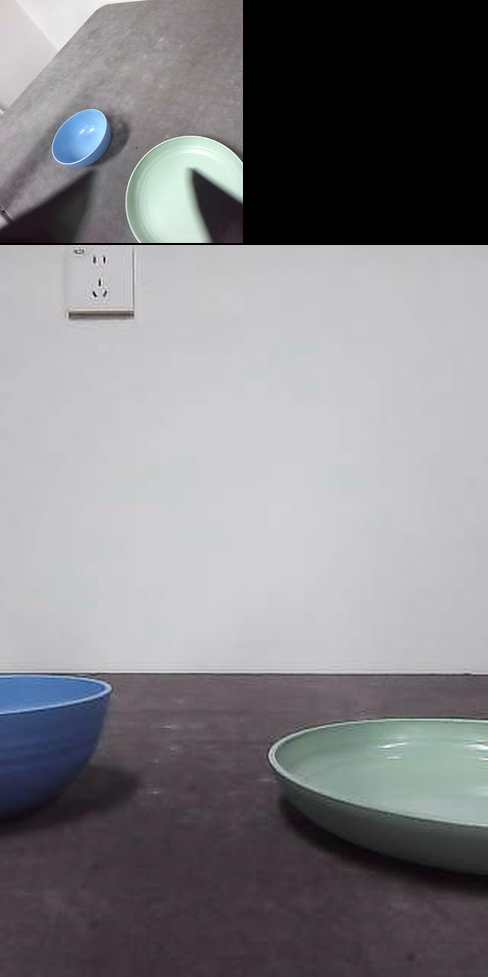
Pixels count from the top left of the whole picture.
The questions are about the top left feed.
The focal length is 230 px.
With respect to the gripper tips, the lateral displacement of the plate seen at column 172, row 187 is 5.2 cm to the right.
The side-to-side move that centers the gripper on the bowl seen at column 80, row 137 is 14.0 cm to the left.
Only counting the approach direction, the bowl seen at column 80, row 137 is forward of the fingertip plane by 37.3 cm.
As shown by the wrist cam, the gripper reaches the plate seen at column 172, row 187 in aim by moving down.
